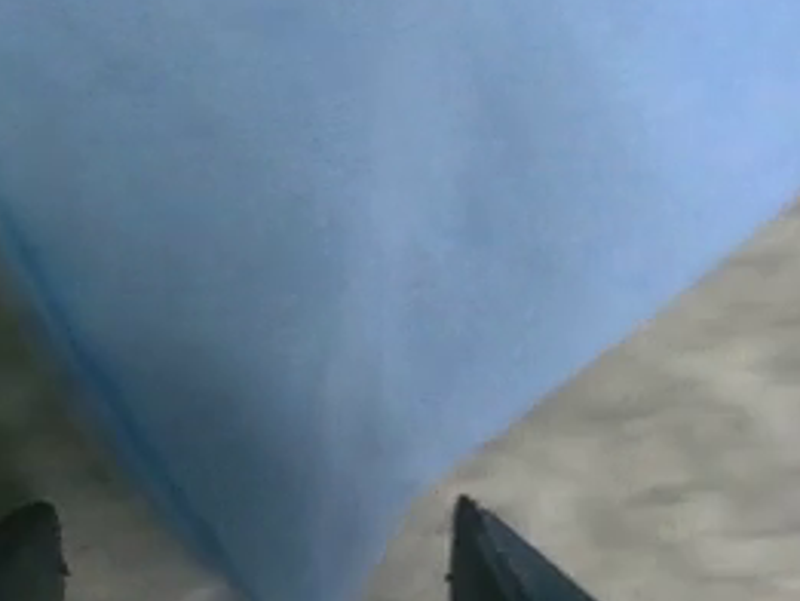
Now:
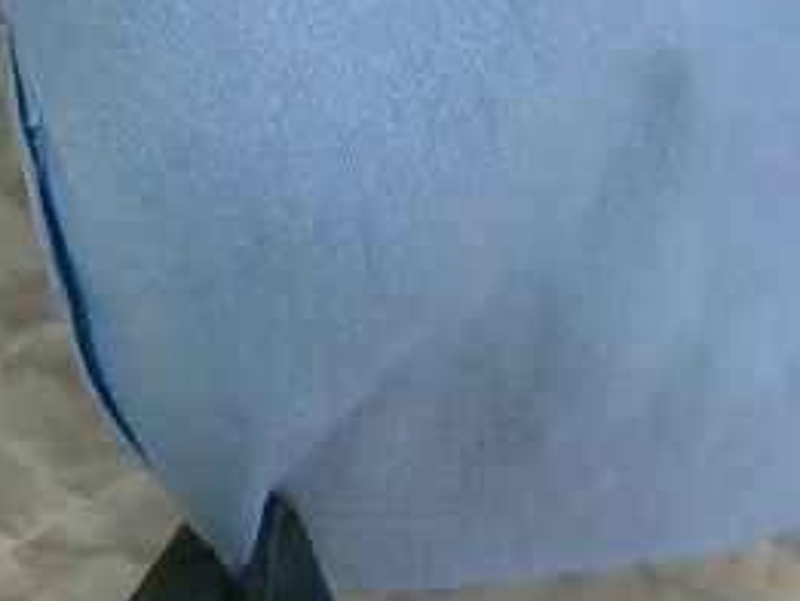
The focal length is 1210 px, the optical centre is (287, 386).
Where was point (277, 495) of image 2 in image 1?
moved
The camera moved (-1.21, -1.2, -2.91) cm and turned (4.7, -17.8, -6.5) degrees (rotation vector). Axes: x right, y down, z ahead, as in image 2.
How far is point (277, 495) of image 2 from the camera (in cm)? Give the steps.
Match in image 1: it moved, so can't triangulate
Estimated depth ~ 15.0 cm
